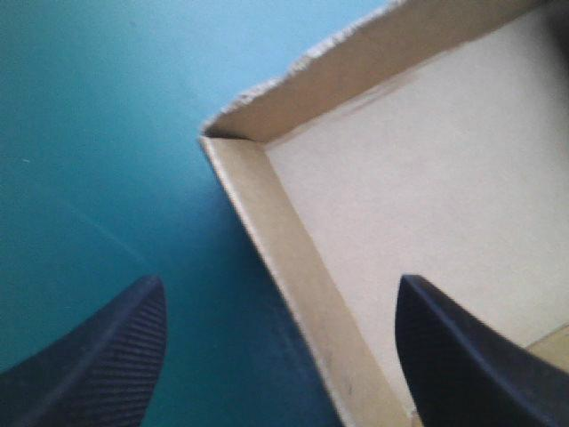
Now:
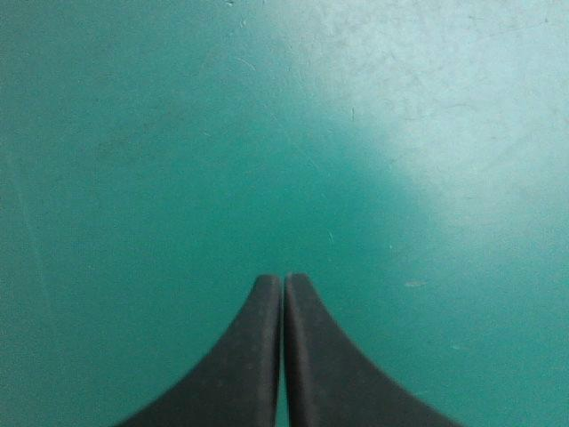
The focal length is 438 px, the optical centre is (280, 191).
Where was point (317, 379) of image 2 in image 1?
on the gripper
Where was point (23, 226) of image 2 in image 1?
out of view
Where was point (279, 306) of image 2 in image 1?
on the gripper
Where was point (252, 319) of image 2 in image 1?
on the gripper
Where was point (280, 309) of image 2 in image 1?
on the gripper
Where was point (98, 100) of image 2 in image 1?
out of view
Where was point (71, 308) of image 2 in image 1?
out of view
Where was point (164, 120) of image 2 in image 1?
out of view
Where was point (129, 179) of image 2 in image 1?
out of view
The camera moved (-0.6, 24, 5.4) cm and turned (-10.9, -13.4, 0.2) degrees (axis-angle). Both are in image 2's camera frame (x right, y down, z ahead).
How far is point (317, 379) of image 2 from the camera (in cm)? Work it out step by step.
Same point in image 1: it moves with the camera, so can't triangulate
Estimated depth ~ 7.0 cm
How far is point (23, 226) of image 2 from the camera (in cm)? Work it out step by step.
Same point in image 1: out of view, so can't triangulate
Estimated depth ~ 28.1 cm
